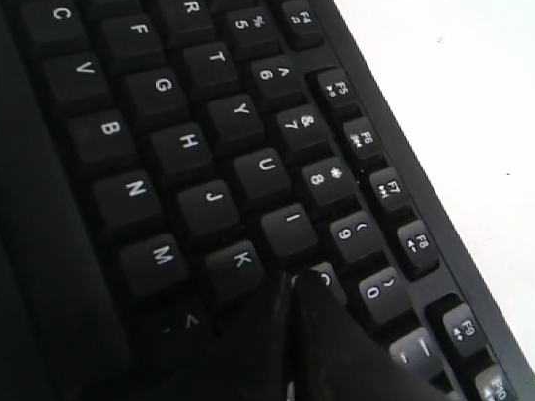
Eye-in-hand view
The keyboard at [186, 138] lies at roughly 14.0 cm from the camera.
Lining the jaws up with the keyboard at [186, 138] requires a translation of 3.0 cm to the left and 4.0 cm up.
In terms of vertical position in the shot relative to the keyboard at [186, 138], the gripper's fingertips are further down.
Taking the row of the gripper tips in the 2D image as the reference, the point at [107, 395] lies below it.
